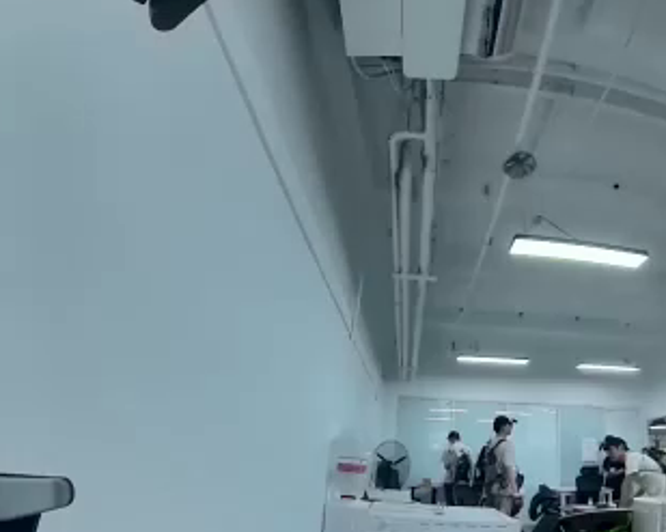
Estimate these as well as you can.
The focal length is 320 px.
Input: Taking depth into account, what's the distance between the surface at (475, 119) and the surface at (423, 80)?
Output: 3.1 feet.
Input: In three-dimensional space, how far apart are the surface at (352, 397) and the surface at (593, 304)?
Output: 13.4 feet.
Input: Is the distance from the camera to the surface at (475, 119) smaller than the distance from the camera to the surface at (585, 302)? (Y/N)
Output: Y.
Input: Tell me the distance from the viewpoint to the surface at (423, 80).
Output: 5.8 feet.
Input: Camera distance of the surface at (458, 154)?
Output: 9.2 feet.
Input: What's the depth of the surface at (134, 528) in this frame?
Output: 1.6 feet.
